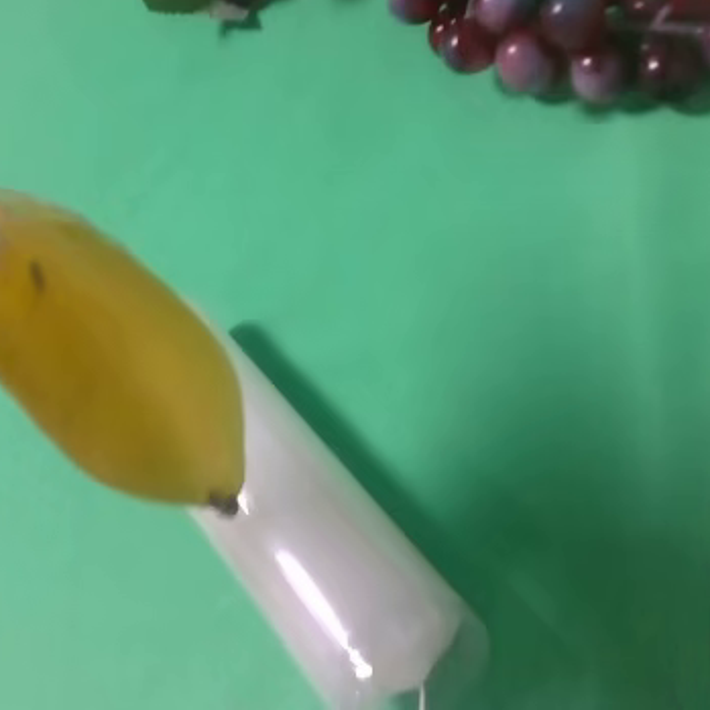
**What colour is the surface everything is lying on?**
Green

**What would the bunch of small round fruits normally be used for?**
They are normally eaten as a snack or made into juice or wine.

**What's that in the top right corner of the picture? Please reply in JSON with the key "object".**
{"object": "bunch of grapes"}

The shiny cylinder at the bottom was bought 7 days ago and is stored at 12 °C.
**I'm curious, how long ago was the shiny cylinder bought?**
7 days ago

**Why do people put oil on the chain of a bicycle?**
Oil reduces friction and helps prevent rust, so the chain runs smoothly.

**Tool tip moves 0.17 metres along its heading. Still short of the banana @ (68, 344) afterwards? Answer yes or no.**
No

